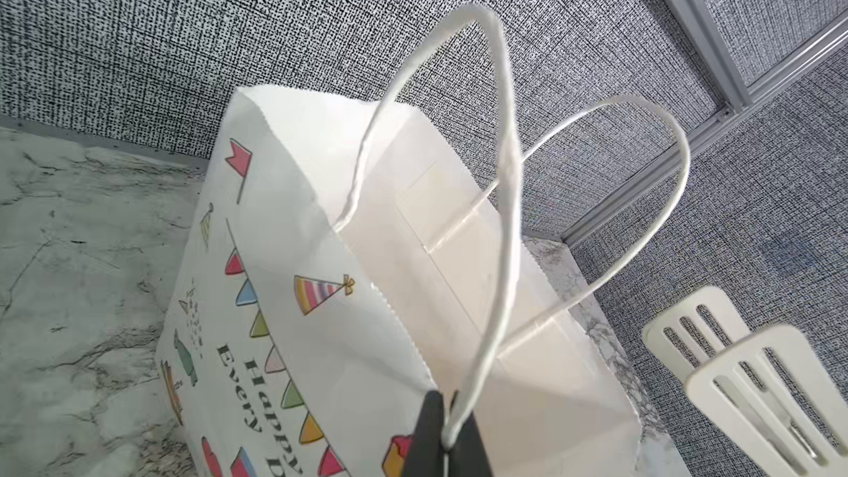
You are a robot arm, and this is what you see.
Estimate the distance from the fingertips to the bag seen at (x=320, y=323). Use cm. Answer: Estimated at 6 cm.
